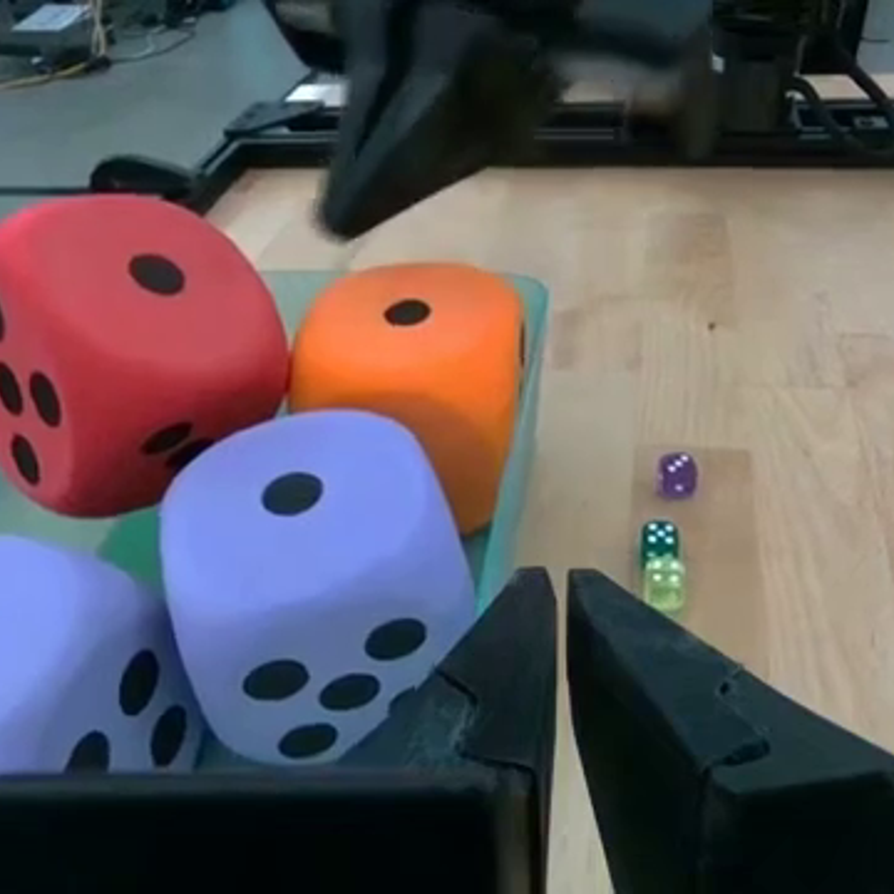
Operator: For alignment with the red die located at (117, 348), would you move the gripper left or right? Answer in JSON.
Robot: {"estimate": "left"}
Operator: What advance is still needed to bring the fingertips level with the red die located at (117, 348)? [inches] Answer in JSON.
Robot: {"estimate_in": 5.0}
